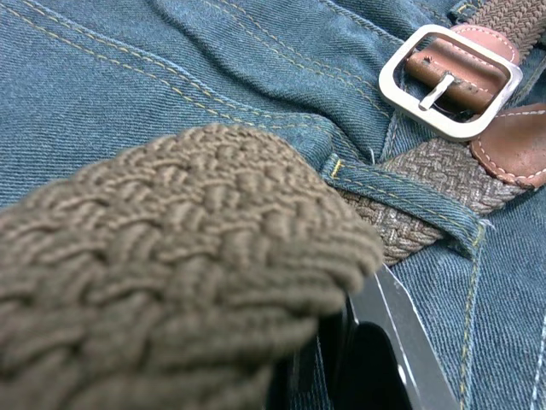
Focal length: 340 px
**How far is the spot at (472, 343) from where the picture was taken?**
Approx. 8.9 cm

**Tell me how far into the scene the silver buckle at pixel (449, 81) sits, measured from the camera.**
Approx. 12.0 cm

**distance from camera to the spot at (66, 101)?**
Approx. 10.5 cm

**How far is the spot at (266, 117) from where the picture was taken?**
Approx. 11.2 cm

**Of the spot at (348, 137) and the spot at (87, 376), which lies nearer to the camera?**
The spot at (87, 376)

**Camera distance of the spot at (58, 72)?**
Approx. 10.9 cm

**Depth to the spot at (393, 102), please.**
Approx. 11.8 cm

